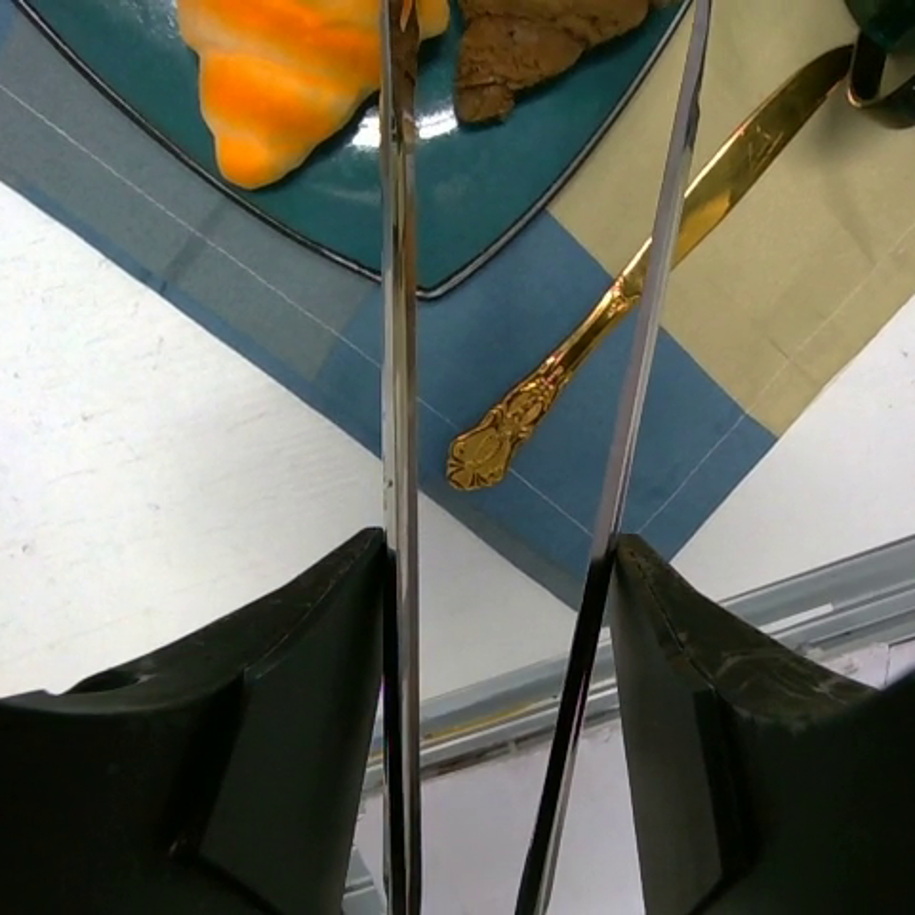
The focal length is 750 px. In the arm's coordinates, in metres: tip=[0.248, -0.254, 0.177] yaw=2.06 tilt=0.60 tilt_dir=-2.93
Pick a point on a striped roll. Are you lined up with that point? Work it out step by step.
Striped roll: pixel (294, 77)
Where the gripper would land if lowered straight down: (443, 383)
Gap right in the image ~ -0.043 m
Gap up in the image ~ 0.103 m
Image right, in the arm's axes = (cos(yaw), sin(yaw)) = (cos(2.06), sin(2.06)) = (-0.470, 0.883)
Image up, in the arm's axes = (-sin(yaw), cos(yaw)) = (-0.883, -0.470)
Move = gap right * image right + gap up * image up = -0.043 * (-0.470, 0.883) + 0.103 * (-0.883, -0.470) = (-0.071, -0.086) m
Goal = tip + move = (0.248, -0.254) + (-0.071, -0.086) = (0.177, -0.340) m
Distance to move = sqrt((-0.071)**2 + (-0.086)**2) = 0.112 m
Lined up (within 0.02 m)? 0.112 >= 0.02, so no
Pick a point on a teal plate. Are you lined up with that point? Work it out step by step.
Teal plate: pixel (485, 182)
Where the gripper would land if lowered straight down: (443, 383)
Gap right in the image ~ 0.016 m
Gap up in the image ~ 0.075 m
Image right, in the arm's axes = (cos(yaw), sin(yaw)) = (cos(2.06), sin(2.06)) = (-0.470, 0.883)
Image up, in the arm's axes = (-sin(yaw), cos(yaw)) = (-0.883, -0.470)
Move = gap right * image right + gap up * image up = 0.016 * (-0.470, 0.883) + 0.075 * (-0.883, -0.470) = (-0.074, -0.021) m
Goal = tip + move = (0.248, -0.254) + (-0.074, -0.021) = (0.174, -0.275) m
Distance to move = sqrt((-0.074)**2 + (-0.021)**2) = 0.077 m
Lined up (within 0.02 m)? 0.077 >= 0.02, so no
